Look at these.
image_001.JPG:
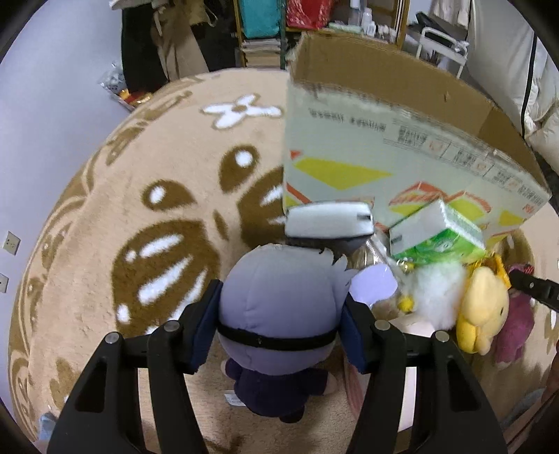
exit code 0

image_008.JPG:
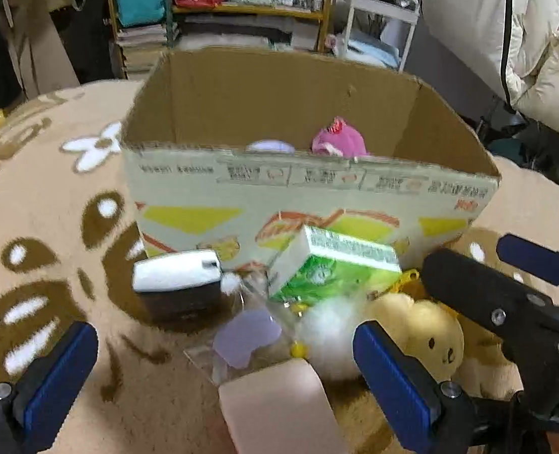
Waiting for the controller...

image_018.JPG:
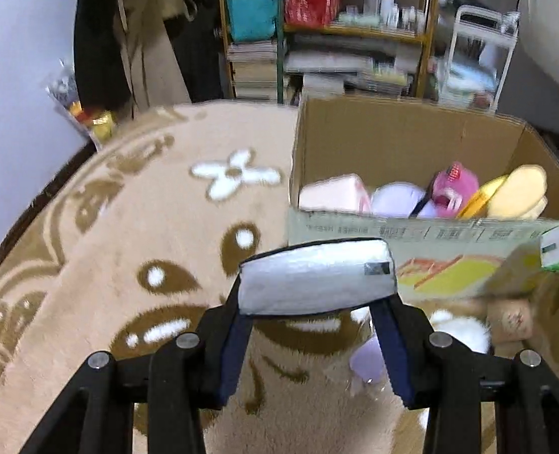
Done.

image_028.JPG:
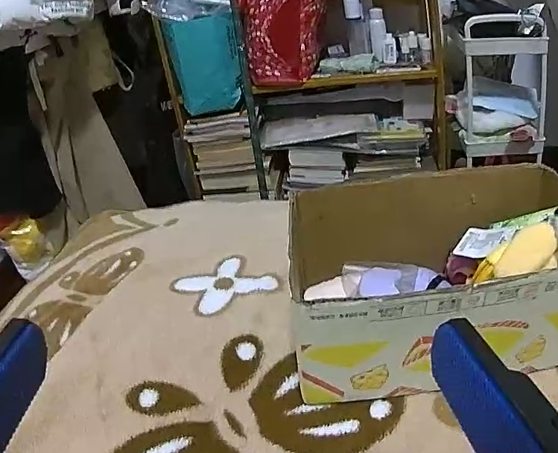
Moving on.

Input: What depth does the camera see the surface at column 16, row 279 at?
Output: approx. 48.9 inches
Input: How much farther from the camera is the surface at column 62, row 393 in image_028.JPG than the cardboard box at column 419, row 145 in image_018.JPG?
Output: 2.9 inches
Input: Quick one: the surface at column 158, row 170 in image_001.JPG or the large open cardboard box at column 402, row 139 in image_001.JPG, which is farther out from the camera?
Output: the surface at column 158, row 170 in image_001.JPG
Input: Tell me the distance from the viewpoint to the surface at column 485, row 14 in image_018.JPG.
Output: approx. 20.7 inches
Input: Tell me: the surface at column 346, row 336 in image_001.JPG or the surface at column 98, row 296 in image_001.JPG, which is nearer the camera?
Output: the surface at column 346, row 336 in image_001.JPG
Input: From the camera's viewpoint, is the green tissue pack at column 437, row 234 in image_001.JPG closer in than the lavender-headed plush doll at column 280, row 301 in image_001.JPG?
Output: no
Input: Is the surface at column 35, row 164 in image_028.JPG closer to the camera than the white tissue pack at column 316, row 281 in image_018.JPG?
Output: no
